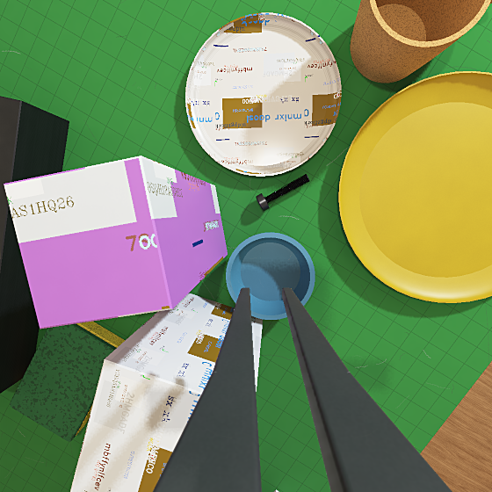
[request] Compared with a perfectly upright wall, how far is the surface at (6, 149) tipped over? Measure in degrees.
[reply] 90 deg
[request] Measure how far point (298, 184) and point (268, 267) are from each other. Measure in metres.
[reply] 0.079 metres
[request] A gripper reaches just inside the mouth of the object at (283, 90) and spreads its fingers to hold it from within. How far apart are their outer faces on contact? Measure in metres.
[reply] 0.129 metres
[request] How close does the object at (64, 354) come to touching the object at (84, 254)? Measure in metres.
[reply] 0.088 metres
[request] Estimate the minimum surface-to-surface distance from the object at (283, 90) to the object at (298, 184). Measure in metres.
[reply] 0.008 metres
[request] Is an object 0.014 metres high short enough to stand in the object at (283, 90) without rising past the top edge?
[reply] No
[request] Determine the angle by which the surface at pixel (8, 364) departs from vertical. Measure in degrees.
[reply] 0 deg
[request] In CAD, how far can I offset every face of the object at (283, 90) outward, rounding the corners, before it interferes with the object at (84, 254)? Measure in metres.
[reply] 0.019 metres
